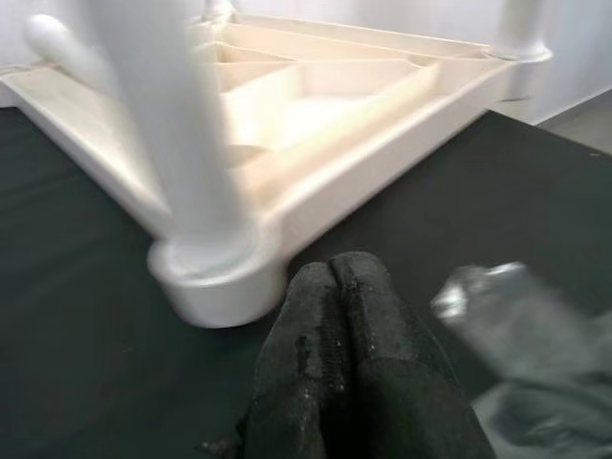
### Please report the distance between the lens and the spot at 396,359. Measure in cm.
6.1 cm

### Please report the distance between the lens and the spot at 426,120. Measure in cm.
26.8 cm

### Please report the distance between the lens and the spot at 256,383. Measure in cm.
6.6 cm

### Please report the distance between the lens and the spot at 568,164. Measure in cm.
27.5 cm

